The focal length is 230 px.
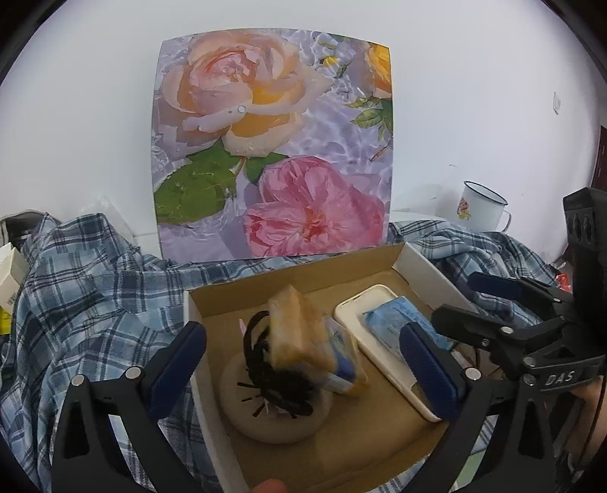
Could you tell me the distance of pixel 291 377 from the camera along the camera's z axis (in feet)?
0.415

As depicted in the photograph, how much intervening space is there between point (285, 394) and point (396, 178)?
0.406 metres

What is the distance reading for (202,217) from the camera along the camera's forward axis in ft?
0.814

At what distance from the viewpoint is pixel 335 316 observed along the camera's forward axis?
21.4 centimetres

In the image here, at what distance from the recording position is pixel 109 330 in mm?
157

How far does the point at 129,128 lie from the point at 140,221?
152 mm

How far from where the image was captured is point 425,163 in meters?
0.396

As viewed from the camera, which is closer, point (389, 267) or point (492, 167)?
point (389, 267)

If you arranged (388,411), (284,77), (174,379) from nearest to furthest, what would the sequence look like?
(174,379)
(388,411)
(284,77)

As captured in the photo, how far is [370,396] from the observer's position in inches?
6.13

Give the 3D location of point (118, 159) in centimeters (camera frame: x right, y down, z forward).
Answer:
(-27.4, -14.3, 24.2)

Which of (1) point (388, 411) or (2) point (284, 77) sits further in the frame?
(2) point (284, 77)

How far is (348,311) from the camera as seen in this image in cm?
21.8

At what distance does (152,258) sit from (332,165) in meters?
0.246

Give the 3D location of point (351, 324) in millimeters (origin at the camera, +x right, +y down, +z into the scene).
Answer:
(45, 64, 206)

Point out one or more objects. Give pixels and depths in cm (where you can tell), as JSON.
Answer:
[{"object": "blue tissue pack", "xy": [394, 318], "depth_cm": 18.0}, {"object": "blue plaid shirt", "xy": [83, 296]}, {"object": "floral board", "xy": [273, 144], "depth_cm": 23.7}, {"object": "white enamel mug", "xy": [482, 206], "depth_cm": 33.5}, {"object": "cream phone case", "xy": [364, 307]}, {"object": "open cardboard box", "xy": [424, 273], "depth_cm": 23.4}]

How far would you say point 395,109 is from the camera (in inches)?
12.56

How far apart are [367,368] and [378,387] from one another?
20 millimetres
